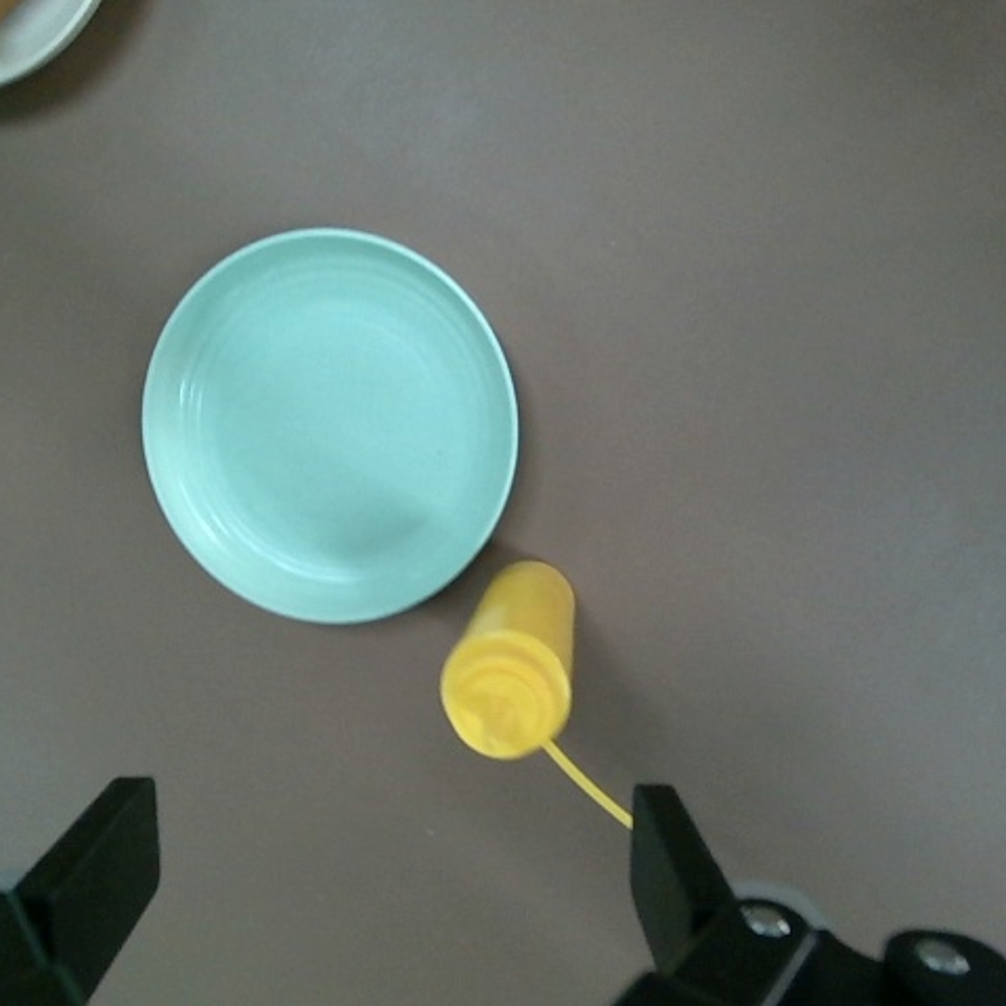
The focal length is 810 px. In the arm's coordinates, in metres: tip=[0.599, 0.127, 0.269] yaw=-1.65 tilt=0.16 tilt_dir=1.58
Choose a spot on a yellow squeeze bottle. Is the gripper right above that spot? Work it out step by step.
Yellow squeeze bottle: pixel (508, 669)
Where the gripper would land: (511, 551)
Gap right in the picture ≈ 0.010 m
Gap up in the picture ≈ -0.015 m
Picture right, in the arm's axes = (cos(yaw), sin(yaw)) = (cos(-1.65), sin(-1.65)) = (-0.079, -0.997)
Picture up, in the arm's axes = (-sin(yaw), cos(yaw)) = (0.997, -0.079)
Move = gap right * picture right + gap up * picture up = 0.010 * (-0.079, -0.997) + (-0.015) * (0.997, -0.079) = (-0.016, -0.009) m
Target = tip + move = (0.599, 0.127) + (-0.016, -0.009) = (0.583, 0.118) m
Length of the move = sqrt((-0.016)^2 + (-0.009)^2) = 0.018 m
Lined up (within 0.02 m)? 0.018 < 0.02, so yes
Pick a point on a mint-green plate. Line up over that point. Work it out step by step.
Mint-green plate: pixel (332, 399)
Where the gripper would land: (511, 551)
Gap right in the picture ≈ -0.094 m
Gap up in the picture ≈ 0.082 m
Picture right, in the arm's axes = (cos(yaw), sin(yaw)) = (cos(-1.65), sin(-1.65)) = (-0.079, -0.997)
Picture up, in the arm's axes = (-sin(yaw), cos(yaw)) = (0.997, -0.079)
Move = gap right * picture right + gap up * picture up = -0.094 * (-0.079, -0.997) + 0.082 * (0.997, -0.079) = (0.089, 0.087) m
Target = tip + move = (0.599, 0.127) + (0.089, 0.087) = (0.688, 0.214) m
Length of the move = sqrt(0.089^2 + 0.087^2) = 0.124 m
Lined up already (within 0.02 m)? 0.124 >= 0.02, so no
